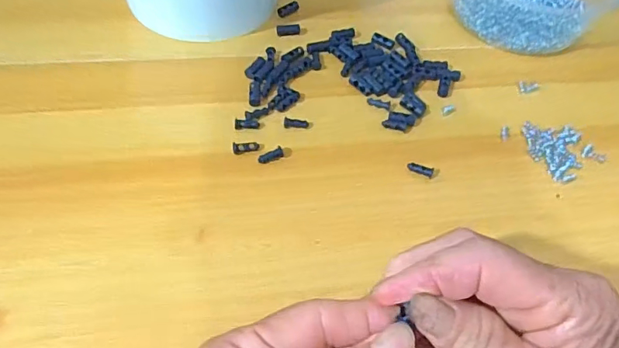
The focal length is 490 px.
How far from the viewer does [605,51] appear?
1.310 feet

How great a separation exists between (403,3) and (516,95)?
12.8 cm

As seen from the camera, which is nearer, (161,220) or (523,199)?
(161,220)

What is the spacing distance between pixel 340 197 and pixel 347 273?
4.9 cm

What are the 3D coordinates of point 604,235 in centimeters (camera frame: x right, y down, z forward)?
(17.7, 3.7, 29.5)

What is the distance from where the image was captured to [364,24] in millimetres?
396

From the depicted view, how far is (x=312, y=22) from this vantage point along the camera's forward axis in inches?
15.54

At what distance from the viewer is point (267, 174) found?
30.1cm

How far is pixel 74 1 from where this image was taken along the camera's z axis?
0.413m

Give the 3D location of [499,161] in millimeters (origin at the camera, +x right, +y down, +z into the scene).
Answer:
(126, -9, 326)

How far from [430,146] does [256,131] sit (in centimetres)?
11.5

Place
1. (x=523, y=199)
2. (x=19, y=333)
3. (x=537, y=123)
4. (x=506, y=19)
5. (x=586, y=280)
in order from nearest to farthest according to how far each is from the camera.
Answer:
(x=586, y=280) < (x=19, y=333) < (x=523, y=199) < (x=537, y=123) < (x=506, y=19)

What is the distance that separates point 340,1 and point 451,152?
0.173 metres

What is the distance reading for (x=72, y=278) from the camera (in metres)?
0.255

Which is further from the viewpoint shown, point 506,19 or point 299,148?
point 506,19

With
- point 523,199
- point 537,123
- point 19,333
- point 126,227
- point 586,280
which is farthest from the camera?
point 537,123

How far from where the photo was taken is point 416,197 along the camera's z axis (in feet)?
0.984

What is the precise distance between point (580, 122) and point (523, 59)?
0.229 ft

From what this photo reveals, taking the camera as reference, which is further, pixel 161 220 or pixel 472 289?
pixel 161 220

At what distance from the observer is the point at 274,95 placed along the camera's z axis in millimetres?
338

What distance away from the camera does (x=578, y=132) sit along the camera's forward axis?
34.2cm

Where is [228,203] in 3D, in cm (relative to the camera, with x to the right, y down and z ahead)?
(-4.7, 1.7, 28.6)
